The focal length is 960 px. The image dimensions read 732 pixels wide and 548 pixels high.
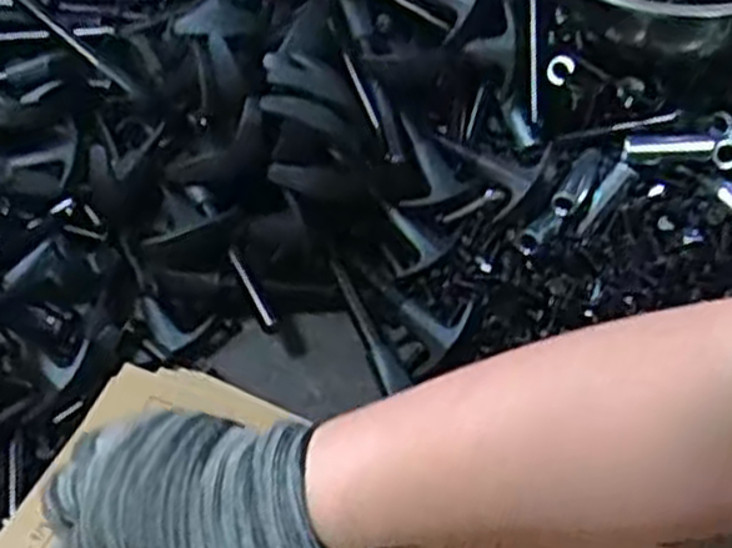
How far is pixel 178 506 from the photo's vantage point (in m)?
0.366

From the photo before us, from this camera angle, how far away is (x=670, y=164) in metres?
0.562

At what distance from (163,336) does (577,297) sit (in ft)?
0.781

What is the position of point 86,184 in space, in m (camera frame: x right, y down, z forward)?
(-0.164, -0.050, 0.595)

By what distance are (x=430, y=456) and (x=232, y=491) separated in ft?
0.259

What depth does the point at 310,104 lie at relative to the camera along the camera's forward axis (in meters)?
0.530

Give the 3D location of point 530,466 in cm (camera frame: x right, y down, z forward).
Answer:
(5.8, 6.8, 33.1)

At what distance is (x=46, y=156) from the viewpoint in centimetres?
60.2

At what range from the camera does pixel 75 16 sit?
740 mm

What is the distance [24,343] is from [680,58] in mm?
402

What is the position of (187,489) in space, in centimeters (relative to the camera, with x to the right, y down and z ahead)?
(-6.8, 8.4, 36.9)

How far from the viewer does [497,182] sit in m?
0.561

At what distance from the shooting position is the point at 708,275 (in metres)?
0.538

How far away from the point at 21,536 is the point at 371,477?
0.214 meters

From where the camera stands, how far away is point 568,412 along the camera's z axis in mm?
325

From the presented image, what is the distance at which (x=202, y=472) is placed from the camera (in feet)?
1.229

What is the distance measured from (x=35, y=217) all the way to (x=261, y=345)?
0.161 m
